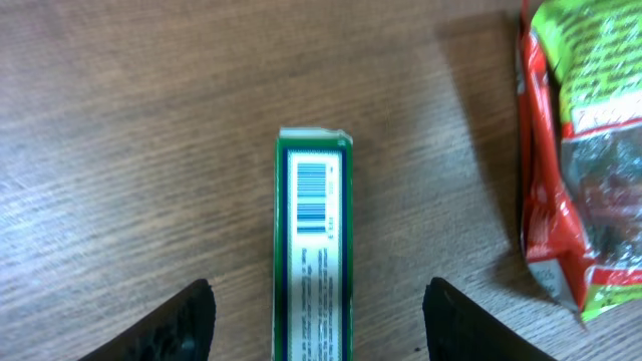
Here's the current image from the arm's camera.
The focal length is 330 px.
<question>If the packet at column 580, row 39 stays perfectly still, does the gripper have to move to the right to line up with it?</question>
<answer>Yes.</answer>
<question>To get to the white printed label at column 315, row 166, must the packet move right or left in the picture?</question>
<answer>left</answer>
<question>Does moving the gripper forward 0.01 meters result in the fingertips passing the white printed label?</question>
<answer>No.</answer>
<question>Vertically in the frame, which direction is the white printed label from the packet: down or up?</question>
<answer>down</answer>
